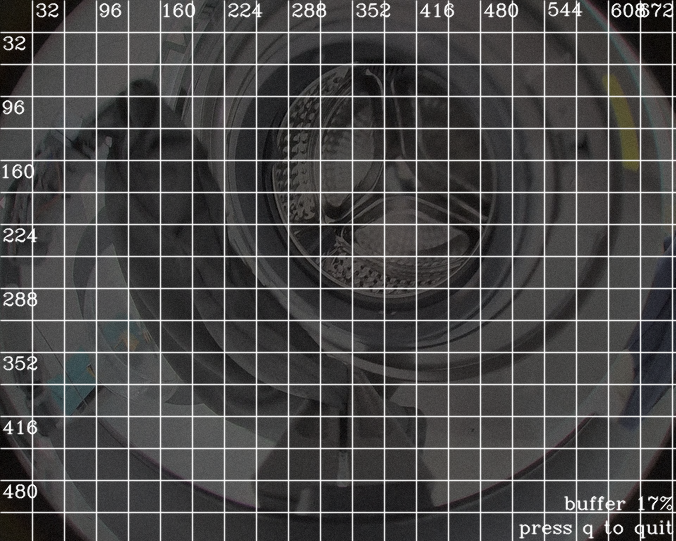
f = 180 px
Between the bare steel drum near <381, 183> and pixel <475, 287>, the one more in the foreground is pixel <475, 287>.
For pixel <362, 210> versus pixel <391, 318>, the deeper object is pixel <362, 210>.
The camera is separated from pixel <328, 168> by 446mm.
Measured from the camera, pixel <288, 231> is 311mm away.
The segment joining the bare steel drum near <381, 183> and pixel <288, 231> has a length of 231mm.
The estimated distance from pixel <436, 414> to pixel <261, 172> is 476mm.
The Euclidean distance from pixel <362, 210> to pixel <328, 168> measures 146mm.
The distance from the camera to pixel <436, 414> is 237mm.
